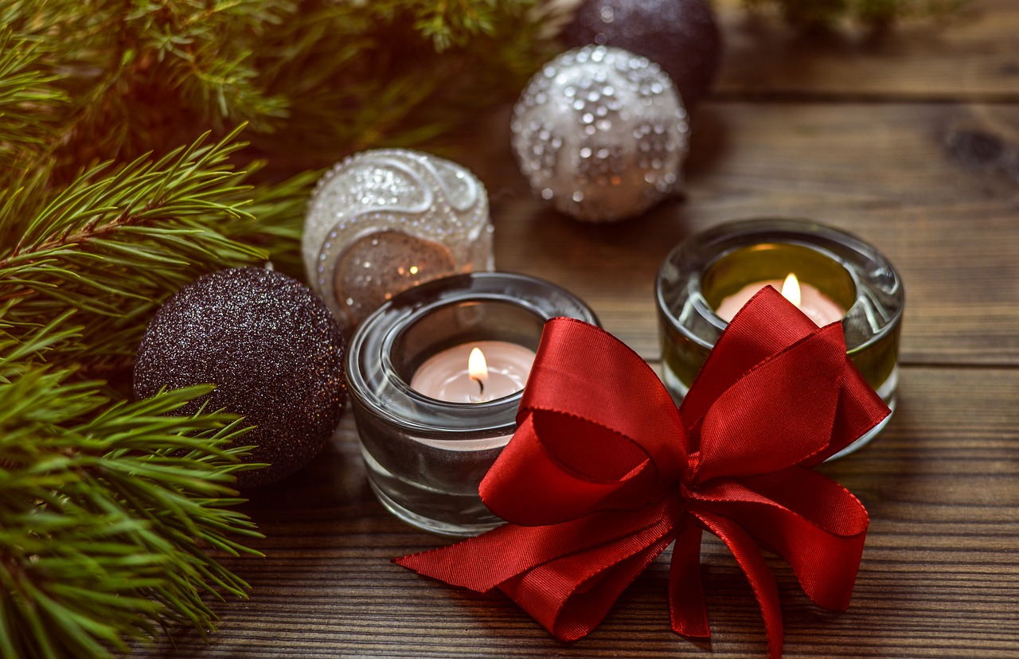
Measured along its longest side, the glass candle holder at 428,426 is about 7.1 centimetres.
The span of the lit candle at 790,294 along its longest direction is 3.7 centimetres.
The estimated width of the second glass candle holder at 767,263 is 7.4 centimetres.
